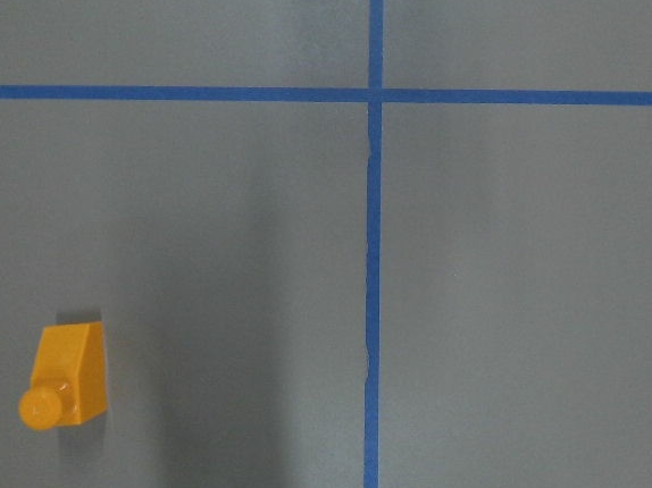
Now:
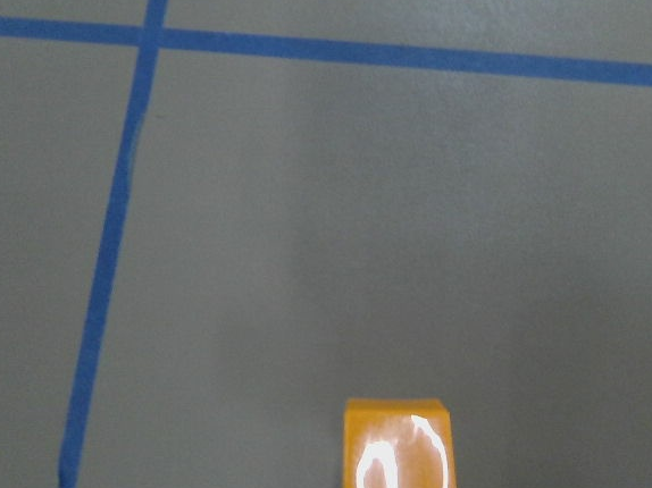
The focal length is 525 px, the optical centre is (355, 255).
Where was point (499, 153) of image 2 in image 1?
[45, 145]
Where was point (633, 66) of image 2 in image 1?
[119, 86]
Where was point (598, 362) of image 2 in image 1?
[108, 261]
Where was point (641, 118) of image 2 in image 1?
[125, 117]
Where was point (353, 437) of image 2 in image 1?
out of view
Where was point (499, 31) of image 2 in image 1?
[39, 69]
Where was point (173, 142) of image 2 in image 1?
out of view
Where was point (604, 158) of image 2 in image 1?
[105, 143]
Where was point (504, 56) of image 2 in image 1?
[44, 85]
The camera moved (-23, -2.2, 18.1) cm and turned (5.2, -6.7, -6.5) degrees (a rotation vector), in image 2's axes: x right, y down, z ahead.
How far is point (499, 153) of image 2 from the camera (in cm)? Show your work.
In image 1: (45, 145)
Lens distortion: small
Corrected for the turn = (45, 145) rotated by (-5.2, 6.7, 6.5) degrees = (137, 170)
Parallax in x = 137 − 499 = -362 px
Pixels from centre = 137 − 355 = -218 px
Depth = (focal length × move right − pixels from centre × move ahead) ÷ parallax = (525 × (-23) − (-218) × 18.1) ÷ (-362) = (-12075 − (-3945.8)) ÷ (-362) = -8129.2 ÷ (-362) = 22.5 cm
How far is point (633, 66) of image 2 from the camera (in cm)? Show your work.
In image 1: (119, 86)
Lens distortion: small
Corrected for the turn = (119, 86) rotated by (-5.2, 6.7, 6.5) degrees = (211, 123)
Parallax in x = 211 − 633 = -422 px
Pixels from centre = 211 − 355 = -144 px
Depth = (focal length × move right − pixels from centre × move ahead) ÷ parallax = (525 × (-23) − (-144) × 18.1) ÷ (-422) = (-12075 − (-2606.4)) ÷ (-422) = -9468.6 ÷ (-422) = 22.4 cm
